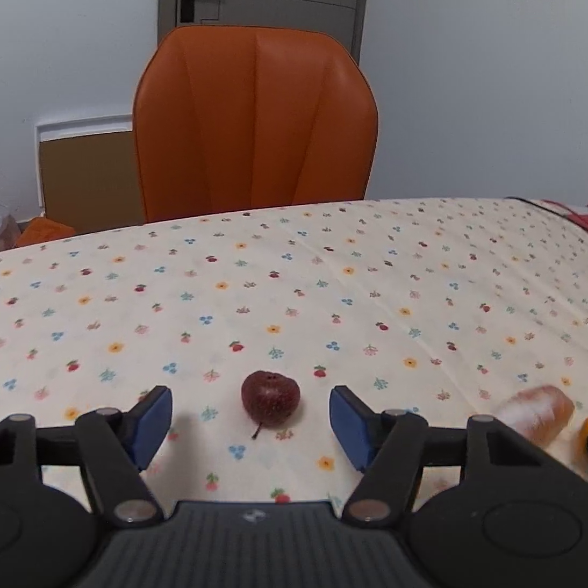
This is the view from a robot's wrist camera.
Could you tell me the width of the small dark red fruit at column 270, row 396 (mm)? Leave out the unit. 26
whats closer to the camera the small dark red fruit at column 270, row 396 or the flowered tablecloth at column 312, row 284 small dark red fruit
